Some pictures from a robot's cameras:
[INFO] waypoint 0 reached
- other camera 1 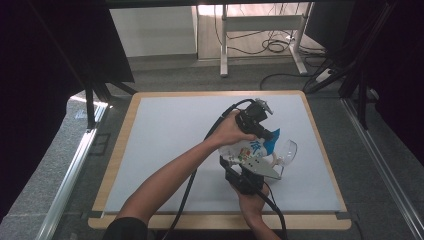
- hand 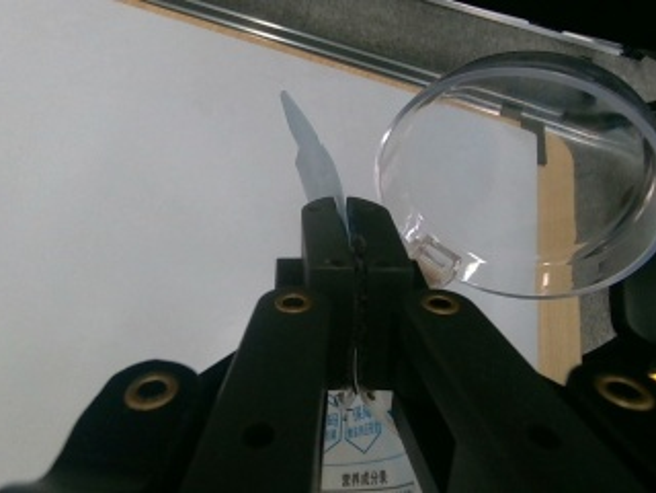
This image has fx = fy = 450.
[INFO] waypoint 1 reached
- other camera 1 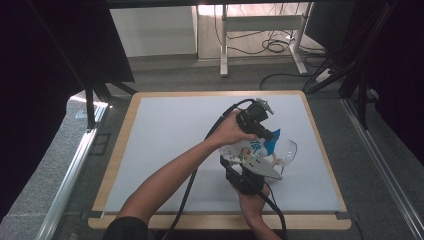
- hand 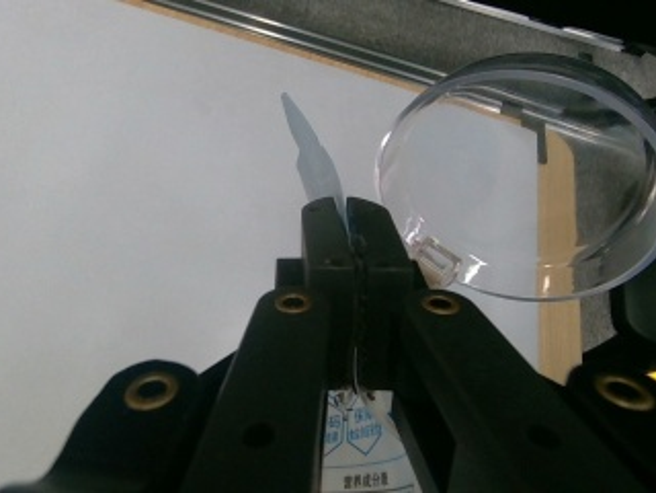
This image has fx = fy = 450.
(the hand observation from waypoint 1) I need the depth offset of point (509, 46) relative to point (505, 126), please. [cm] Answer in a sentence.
Point (509, 46) sits 103.8 centimeters further back.

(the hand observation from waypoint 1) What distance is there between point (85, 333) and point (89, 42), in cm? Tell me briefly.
19.9 centimeters or so.

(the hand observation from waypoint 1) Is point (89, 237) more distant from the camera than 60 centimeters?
No

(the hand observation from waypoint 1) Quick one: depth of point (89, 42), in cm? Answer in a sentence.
I'd estimate 29.3 centimeters.

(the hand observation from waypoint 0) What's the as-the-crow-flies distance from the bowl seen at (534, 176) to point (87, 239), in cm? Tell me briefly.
About 30.7 centimeters apart.

